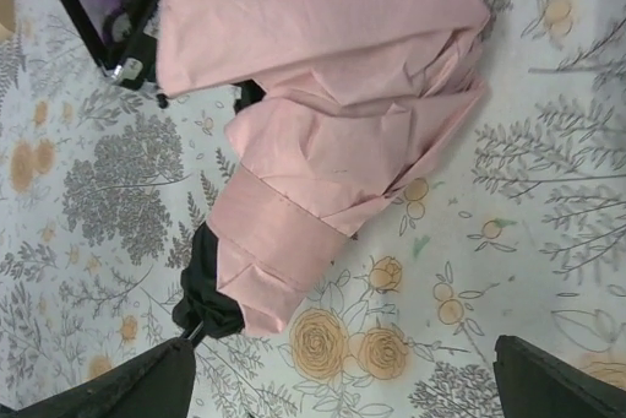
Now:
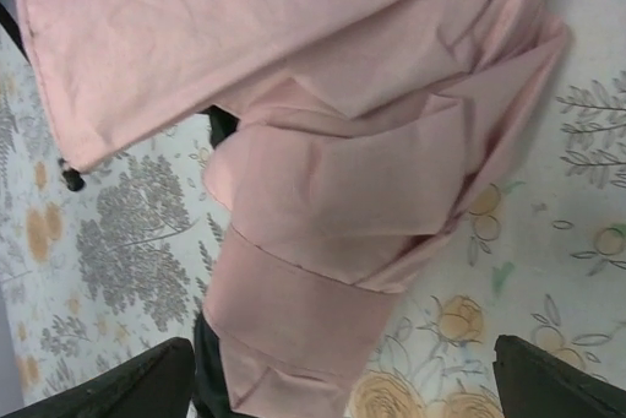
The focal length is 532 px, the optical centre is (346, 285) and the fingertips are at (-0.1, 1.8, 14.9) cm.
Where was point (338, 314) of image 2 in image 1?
[305, 236]
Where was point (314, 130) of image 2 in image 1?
[318, 108]
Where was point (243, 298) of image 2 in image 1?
[242, 212]
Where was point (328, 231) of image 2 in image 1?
[313, 175]
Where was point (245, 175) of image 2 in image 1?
[263, 129]
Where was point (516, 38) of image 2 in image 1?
[452, 83]
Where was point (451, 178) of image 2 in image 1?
[395, 161]
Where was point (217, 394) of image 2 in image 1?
[208, 278]
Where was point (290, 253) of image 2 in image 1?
[283, 186]
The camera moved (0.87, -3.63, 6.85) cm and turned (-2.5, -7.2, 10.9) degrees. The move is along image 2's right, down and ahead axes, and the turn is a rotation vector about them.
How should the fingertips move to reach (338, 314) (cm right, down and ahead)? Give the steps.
In image 1: (305, 236)
Lens distortion: small
Corrected for the turn = (305, 236) rotated by (2.5, 7.2, -10.9) degrees = (361, 215)
Parallax in y = 215 − 314 = -99 px
Pixels from centre = 215 − 285 = -70 px
Depth = (focal length × move down − pixels from centre × move ahead) / parallax = (532 × (-3.63) − (-70) × 6.85) / (-99) = (-1931.16 − (-479.5)) / (-99) = -1451.66 / (-99) = 14.7 cm
Right of the camera = (x − centre x) × depth / focal length = (338 − 346) × 14.7 / 532 = -0.2 cm
Down from the camera = (y − centre y) × depth / focal length = (314 − 285) × 14.7 / 532 = 0.8 cm
From the fingertips = (right, down, depth) − fingertips = (-0.2, 0.8, 14.7) − (-0.1, 1.8, 14.9) = (-0.1, -1.0, -0.2) cm
Is that point where the fingertips would close? maybe
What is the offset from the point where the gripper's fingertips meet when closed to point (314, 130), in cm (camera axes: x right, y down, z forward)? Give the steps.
In image 1: (318, 108)
Lens distortion: small
Corrected for the turn = (318, 108) rotated by (2.5, 7.2, -10.9) degrees = (349, 85)
Parallax in y = 85 − 130 = -45 px
Pixels from centre = 85 − 285 = -200 px
Depth = (focal length × move down − pixels from centre × move ahead) / parallax = (532 × (-3.63) − (-200) × 6.85) / (-45) = (-1931.16 − (-1370)) / (-45) = -561.16 / (-45) = 12.5 cm
Right of the camera = (x − centre x) × depth / focal length = (314 − 346) × 12.5 / 532 = -0.8 cm
Down from the camera = (y − centre y) × depth / focal length = (130 − 285) × 12.5 / 532 = -3.6 cm
From the fingertips = (right, down, depth) − fingertips = (-0.8, -3.6, 12.5) − (-0.1, 1.8, 14.9) = (-0.7, -5.4, -2.4) cm
Is that point where the fingertips would close? no
